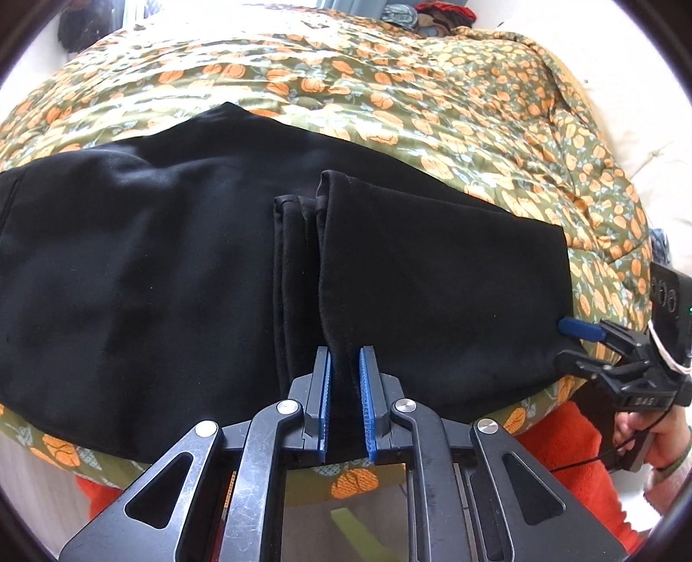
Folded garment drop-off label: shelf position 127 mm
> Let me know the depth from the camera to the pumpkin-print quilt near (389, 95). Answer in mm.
334 mm
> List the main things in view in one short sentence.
The photo shows black fabric on a patterned bed cover, red-orange cloth, a hand holding a second gripper, and gripper jaws in the foreground.
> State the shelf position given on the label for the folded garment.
The shelf position on the label is 127 mm.
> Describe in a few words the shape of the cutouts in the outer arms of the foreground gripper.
Roughly triangular with rounded corners
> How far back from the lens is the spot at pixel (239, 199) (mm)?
146 mm
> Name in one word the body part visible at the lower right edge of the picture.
Hand
